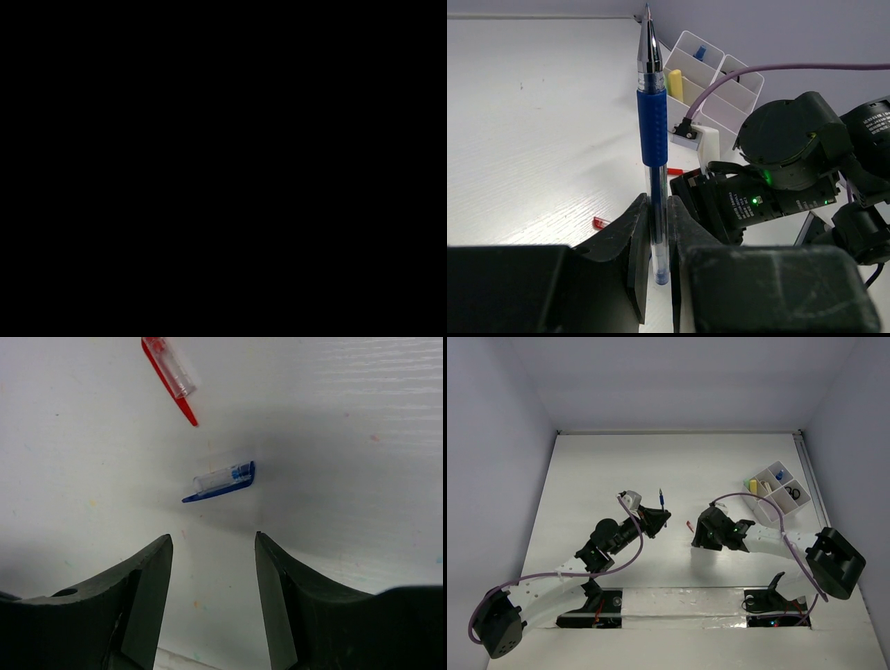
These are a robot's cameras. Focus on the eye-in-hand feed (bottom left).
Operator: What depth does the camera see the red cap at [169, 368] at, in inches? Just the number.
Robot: 5.4
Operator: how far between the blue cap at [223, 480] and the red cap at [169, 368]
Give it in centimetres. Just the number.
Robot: 6.3
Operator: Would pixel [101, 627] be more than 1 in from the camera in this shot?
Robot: Yes
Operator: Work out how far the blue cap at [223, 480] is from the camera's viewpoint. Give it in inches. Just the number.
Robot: 6.1
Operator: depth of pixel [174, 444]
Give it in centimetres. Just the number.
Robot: 15.5
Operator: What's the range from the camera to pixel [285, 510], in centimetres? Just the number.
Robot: 14.8
